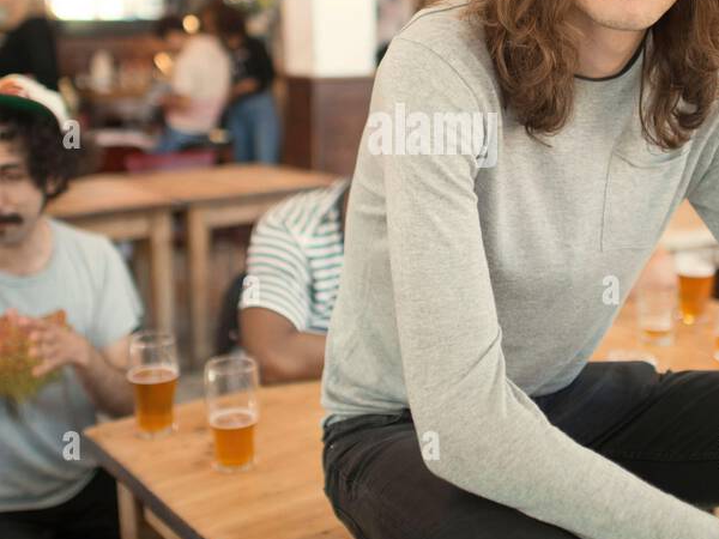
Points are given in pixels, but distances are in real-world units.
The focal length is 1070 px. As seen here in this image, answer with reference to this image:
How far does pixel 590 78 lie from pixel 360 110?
3.55m

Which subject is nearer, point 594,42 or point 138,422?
point 594,42

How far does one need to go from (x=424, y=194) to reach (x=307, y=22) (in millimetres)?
3688

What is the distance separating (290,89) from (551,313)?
12.2 feet

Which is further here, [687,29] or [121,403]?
[121,403]

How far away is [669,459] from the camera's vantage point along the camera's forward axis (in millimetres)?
1274

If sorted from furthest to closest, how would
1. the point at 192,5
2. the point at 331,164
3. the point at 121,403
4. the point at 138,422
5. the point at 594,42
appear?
the point at 192,5
the point at 331,164
the point at 121,403
the point at 138,422
the point at 594,42

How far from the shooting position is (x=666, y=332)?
1923 millimetres

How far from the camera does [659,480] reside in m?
1.29

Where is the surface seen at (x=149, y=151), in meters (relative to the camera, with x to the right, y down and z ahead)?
(-1.18, -0.67, 6.12)

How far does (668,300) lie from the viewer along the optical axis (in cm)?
193

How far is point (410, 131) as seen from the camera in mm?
1025

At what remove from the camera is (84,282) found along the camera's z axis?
2053mm

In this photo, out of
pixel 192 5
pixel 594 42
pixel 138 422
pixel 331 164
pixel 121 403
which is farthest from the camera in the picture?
pixel 192 5

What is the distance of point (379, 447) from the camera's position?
1150 millimetres

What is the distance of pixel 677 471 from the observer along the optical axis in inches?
50.0

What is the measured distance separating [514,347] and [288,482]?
42 cm

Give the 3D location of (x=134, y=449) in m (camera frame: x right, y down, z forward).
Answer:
(-0.32, 0.25, 1.58)

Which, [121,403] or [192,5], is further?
[192,5]

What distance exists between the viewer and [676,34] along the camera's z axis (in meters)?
1.14

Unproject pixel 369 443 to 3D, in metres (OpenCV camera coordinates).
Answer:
(0.01, 0.19, 1.17)

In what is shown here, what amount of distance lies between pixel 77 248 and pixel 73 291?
0.09 metres

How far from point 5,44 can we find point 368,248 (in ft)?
13.7
